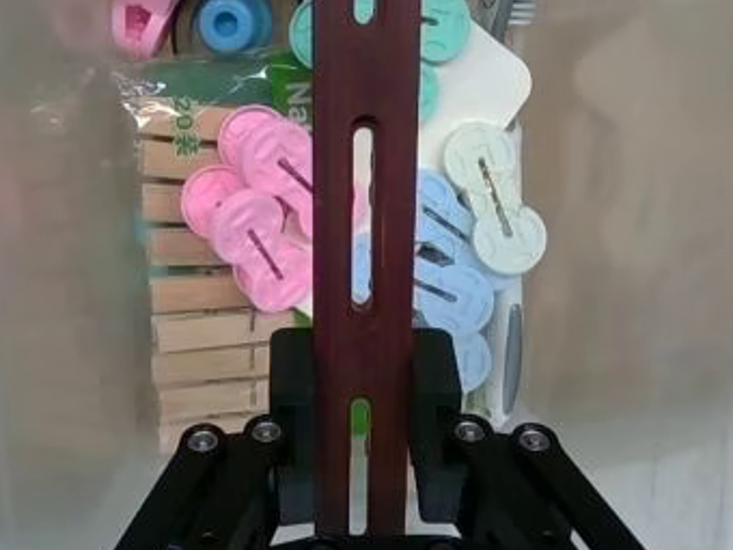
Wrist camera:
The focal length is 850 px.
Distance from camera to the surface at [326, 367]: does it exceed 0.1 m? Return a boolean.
True
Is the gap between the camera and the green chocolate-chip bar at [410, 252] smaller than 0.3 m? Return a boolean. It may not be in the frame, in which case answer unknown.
unknown
